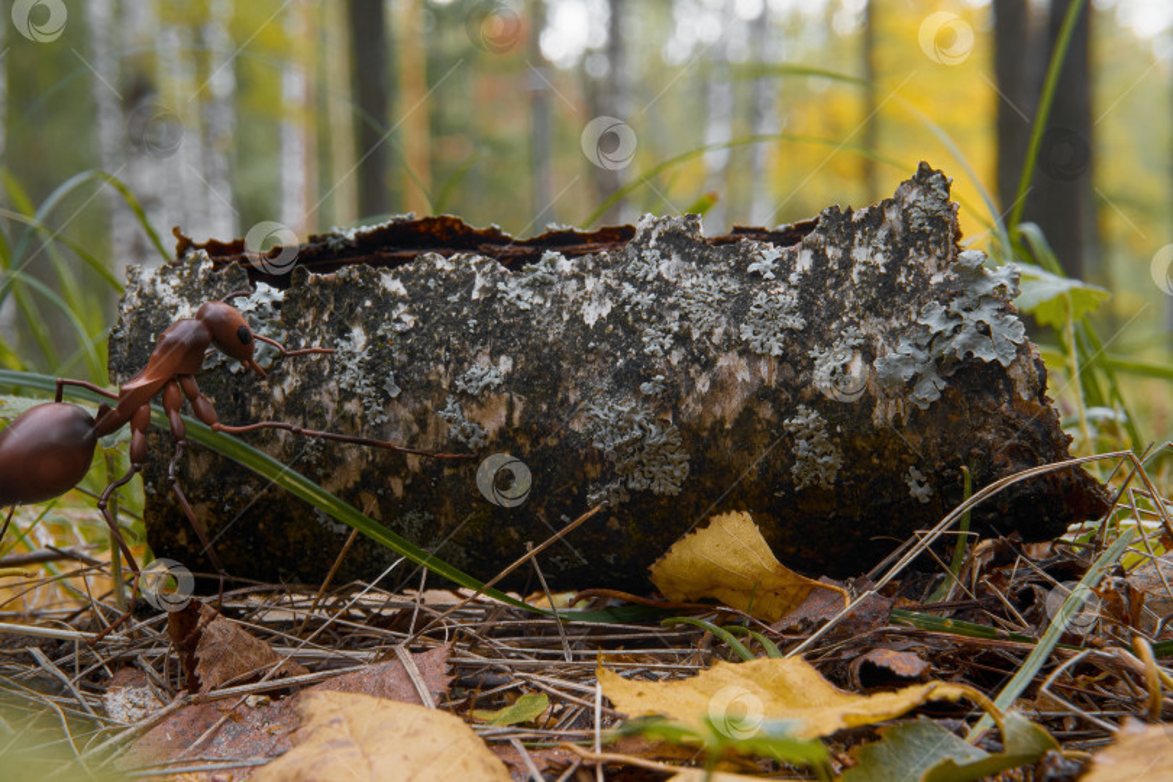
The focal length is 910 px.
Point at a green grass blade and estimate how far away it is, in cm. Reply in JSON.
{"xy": [1056, 630], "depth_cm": 13.8}
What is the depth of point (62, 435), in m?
0.177
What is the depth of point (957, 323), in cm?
17.2
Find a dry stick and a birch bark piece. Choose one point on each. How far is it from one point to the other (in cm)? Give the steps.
Dry stick: pixel (950, 523), depth ≈ 17.3 cm
Birch bark piece: pixel (617, 388), depth ≈ 18.2 cm
Offset in the image plane ≈ 6.8 cm
Depth offset = 18.2 − 17.3 = 0.9 cm
Total distance = √(offset in the image plane² + depth offset²) = √(6.8² + 0.9²) = 6.9 cm
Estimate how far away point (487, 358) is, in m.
0.187
